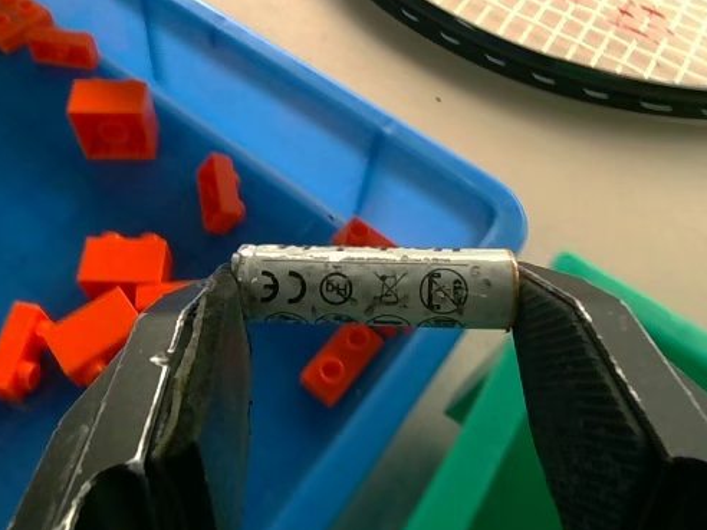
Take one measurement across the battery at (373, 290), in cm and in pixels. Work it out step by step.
True size ≈ 1.3 cm
Edges: (373, 324), (375, 248)
Apparent size = √((375 - 373)² + (324 - 248)²) = 76 px
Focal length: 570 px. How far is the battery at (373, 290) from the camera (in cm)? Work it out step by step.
Depth = focal length · true size / apparent size = 570 · 1.3 / 76 = 9.8 cm
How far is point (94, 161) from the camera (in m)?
0.24
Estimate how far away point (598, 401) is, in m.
0.07
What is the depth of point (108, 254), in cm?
20.2
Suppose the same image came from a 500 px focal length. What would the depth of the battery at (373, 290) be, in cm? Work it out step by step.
Depth = focal length · true size / apparent size = 500 · 1.3 / 76 = 8.6 cm
